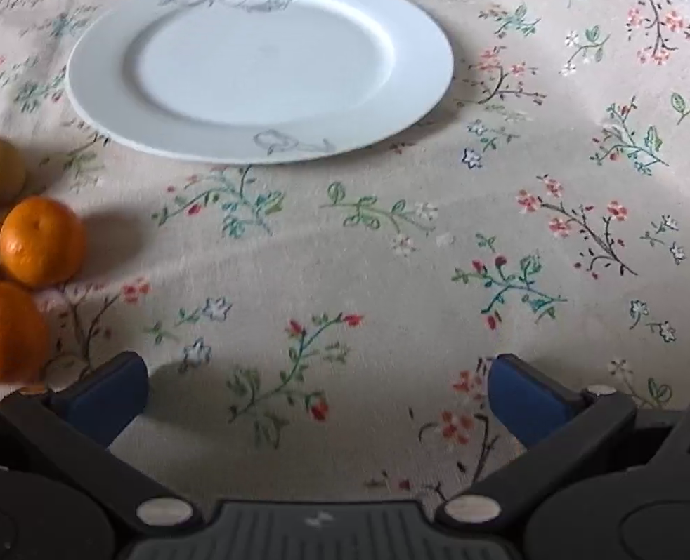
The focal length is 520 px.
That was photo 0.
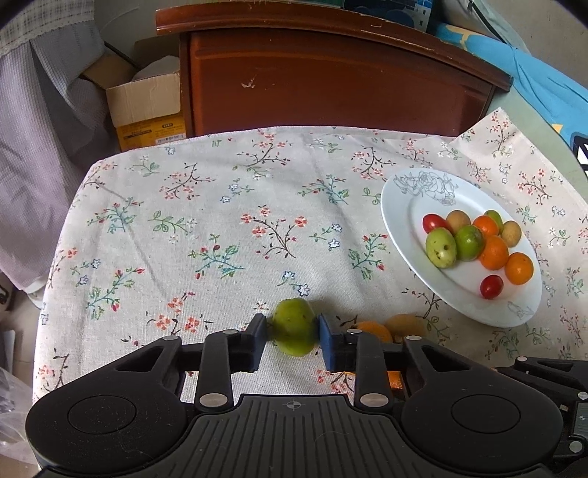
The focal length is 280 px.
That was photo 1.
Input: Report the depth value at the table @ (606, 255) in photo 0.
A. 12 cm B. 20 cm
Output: B
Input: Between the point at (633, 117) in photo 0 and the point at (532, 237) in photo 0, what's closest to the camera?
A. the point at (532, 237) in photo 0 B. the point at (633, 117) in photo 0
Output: A
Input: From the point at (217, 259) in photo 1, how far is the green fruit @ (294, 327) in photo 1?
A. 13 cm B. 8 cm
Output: B
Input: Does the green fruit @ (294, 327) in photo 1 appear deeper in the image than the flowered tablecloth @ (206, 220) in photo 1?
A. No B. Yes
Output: A
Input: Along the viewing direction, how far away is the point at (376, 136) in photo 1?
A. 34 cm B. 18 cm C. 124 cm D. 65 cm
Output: A
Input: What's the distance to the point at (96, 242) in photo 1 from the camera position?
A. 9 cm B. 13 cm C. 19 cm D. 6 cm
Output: C
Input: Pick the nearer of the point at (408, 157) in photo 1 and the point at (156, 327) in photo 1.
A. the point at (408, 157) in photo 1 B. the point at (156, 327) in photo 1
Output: B
